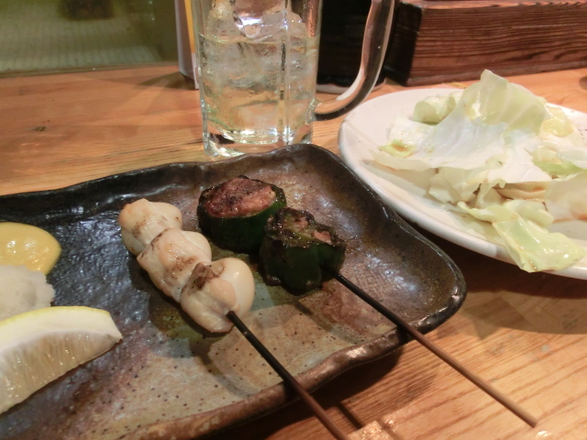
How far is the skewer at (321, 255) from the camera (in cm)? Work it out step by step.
Opposite edges: (201, 192), (536, 422)
Actual span ≈ 15.9 cm
Apparent span = √((536 - 201)² + (422 - 192)²) = 406 px
Focal length ≈ 410 px
Distance = focal length × actual span / apparent span = 410 × 15.9 / 406 = 16.1 cm
